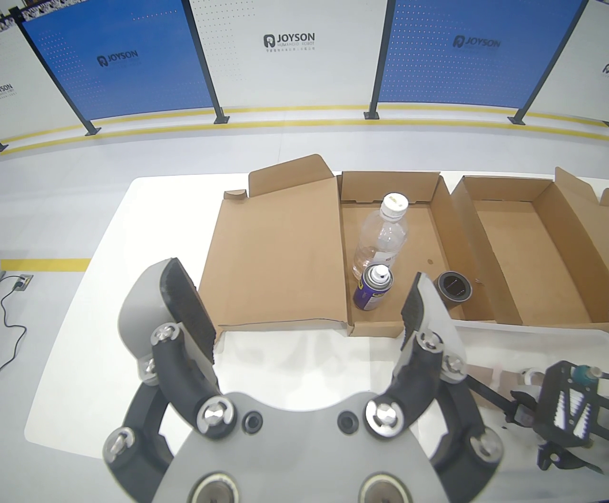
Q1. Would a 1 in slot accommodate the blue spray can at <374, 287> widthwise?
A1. No

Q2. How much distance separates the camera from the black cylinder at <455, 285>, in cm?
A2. 34.9 cm

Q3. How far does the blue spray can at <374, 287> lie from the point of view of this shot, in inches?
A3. 12.4 in

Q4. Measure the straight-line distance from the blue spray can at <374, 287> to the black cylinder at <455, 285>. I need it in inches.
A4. 5.7 in

